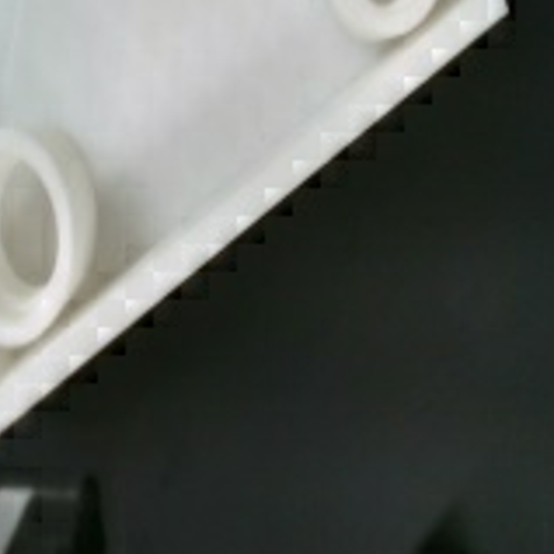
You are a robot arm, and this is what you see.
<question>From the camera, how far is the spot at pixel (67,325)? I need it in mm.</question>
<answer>around 154 millimetres</answer>
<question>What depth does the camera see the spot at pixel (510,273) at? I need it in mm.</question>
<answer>around 192 millimetres</answer>
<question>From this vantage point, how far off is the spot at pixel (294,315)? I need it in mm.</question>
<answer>around 186 millimetres</answer>
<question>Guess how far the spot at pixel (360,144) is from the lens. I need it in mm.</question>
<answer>around 182 millimetres</answer>
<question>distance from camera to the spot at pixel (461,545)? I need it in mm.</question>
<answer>around 201 millimetres</answer>
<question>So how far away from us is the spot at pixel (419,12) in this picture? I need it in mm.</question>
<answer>around 150 millimetres</answer>
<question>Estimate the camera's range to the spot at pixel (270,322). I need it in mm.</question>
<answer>around 185 millimetres</answer>
